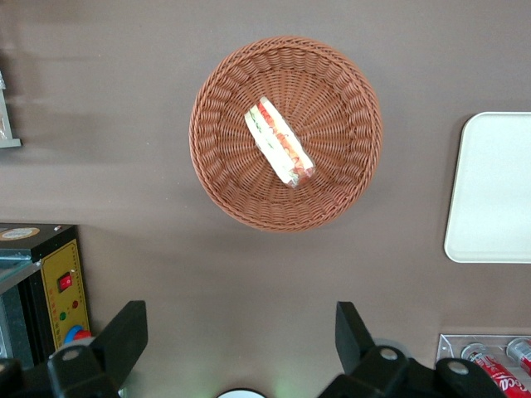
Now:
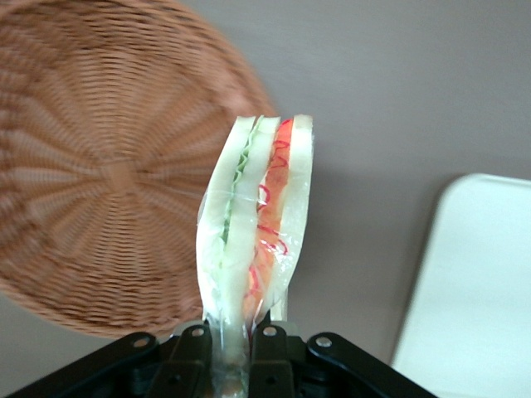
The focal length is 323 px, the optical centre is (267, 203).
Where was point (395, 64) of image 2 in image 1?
[429, 57]
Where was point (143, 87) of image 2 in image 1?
[293, 88]
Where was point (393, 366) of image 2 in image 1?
[446, 238]
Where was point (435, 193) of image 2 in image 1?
[459, 127]
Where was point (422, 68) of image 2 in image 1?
[444, 57]
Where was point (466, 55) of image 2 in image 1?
[468, 46]
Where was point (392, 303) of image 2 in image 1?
[440, 198]
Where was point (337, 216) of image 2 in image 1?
[403, 149]
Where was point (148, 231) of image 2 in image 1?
hidden
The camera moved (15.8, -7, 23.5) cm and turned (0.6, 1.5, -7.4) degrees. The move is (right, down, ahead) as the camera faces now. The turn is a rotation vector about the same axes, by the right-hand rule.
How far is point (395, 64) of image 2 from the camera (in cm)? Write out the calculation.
Match in image 1: (429, 57)
Lens distortion: small
Corrected for the turn = (429, 57) rotated by (-0.6, -1.5, 7.4) degrees = (435, 84)
Disparity in x = 435 - 395 = 40 px
Pixels from centre = 435 - 267 = 168 px
Depth = (focal length * move right - pixels from centre * move ahead) / disparity = (323 * 15.8 - 168 * 23.5) / 40 = (5103.4 - 3948) / 40 = 1155.4 / 40 = 28.9 cm
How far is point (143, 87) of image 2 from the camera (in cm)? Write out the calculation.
Match in image 1: (293, 88)
Lens distortion: small
Corrected for the turn = (293, 88) rotated by (-0.6, -1.5, 7.4) degrees = (299, 96)
Disparity in x = 299 - 143 = 156 px
Pixels from centre = 299 - 267 = 32 px
Depth = (focal length * move right - pixels from centre * move ahead) / disparity = (323 * 15.8 - 32 * 23.5) / 156 = (5103.4 - 752) / 156 = 4351.4 / 156 = 27.9 cm
